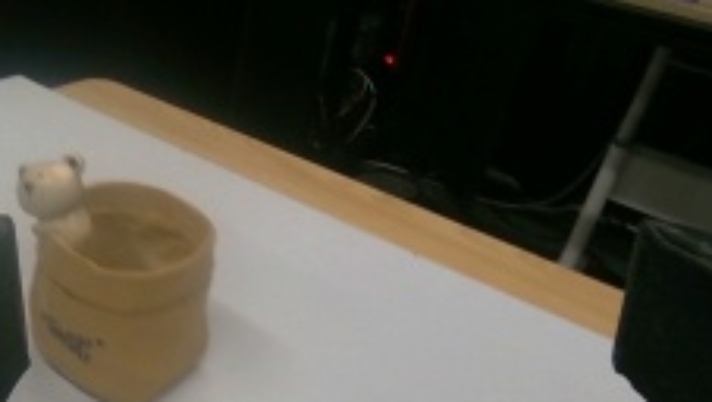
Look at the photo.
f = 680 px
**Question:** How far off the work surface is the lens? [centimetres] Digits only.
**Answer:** 23.5

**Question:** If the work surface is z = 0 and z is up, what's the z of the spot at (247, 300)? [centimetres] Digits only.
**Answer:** 0.0

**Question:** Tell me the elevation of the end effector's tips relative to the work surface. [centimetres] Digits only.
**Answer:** 17.3

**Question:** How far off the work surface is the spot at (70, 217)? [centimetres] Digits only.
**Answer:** 8.1

